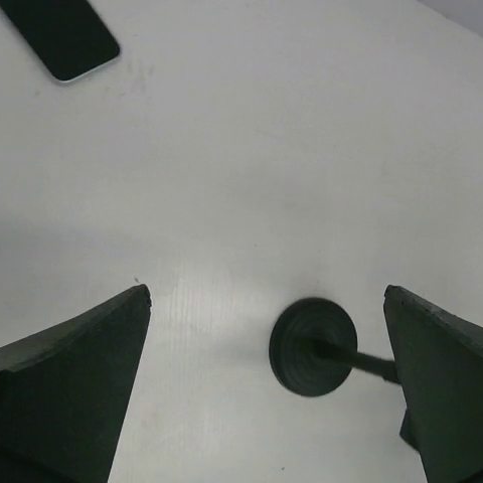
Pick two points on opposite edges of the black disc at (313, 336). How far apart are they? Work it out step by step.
Actual size: about 10.7 cm
Edges: (313, 298), (313, 395)
Size in the image = 395 - 298 = 97 px
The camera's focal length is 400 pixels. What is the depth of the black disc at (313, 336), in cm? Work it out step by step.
Depth = focal length * actual size / size in the image = 400 * 10.7 / 97 = 44.1 cm
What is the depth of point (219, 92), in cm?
42.1
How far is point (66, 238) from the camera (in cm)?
34.7
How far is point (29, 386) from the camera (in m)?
0.075
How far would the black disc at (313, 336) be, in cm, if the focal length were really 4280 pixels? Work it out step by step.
Depth = focal length * actual size / size in the image = 4280 * 10.7 / 97 = 472.1 cm
